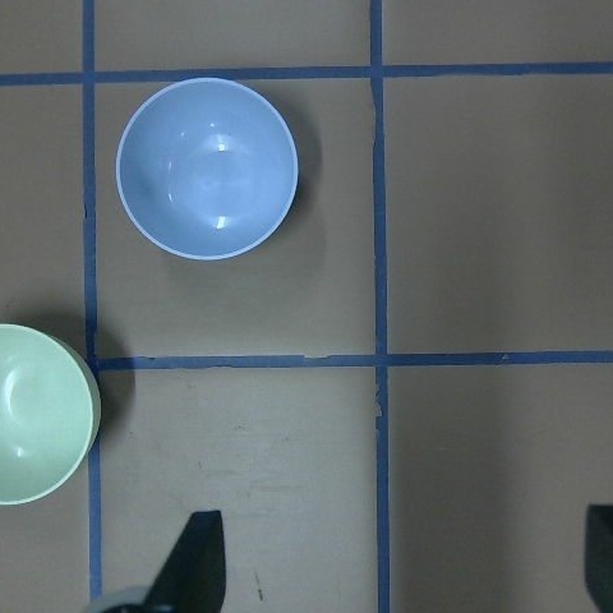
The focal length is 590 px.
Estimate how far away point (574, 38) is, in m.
0.487
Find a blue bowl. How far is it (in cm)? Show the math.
Pixel: (207, 153)
Edge pixels: (116, 168), (296, 168)
Apparent size = 296 - 116 = 180 px
Real size ≈ 13.5 cm
Depth = focal length * real size / apparent size = 590 * 13.5 / 180 = 44.2 cm
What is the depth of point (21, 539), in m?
0.498
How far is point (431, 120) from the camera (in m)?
0.490
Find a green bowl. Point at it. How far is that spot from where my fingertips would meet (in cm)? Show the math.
Where the fingertips would meet: pixel (400, 521), depth ≈ 16.0 cm
Green bowl: pixel (21, 392), depth ≈ 49.1 cm
Forward = object depth - fingertip depth = 49.1 - 16.0 = 33.1 cm
Right of the fingertips ≈ -28.9 cm
Down from the fingertips ≈ 1.2 cm
Distance = sqrt(forward^2 + right^2 + down^2) = sqrt(33.1^2 + (-28.9)^2 + 1.2^2) = 44.0 cm
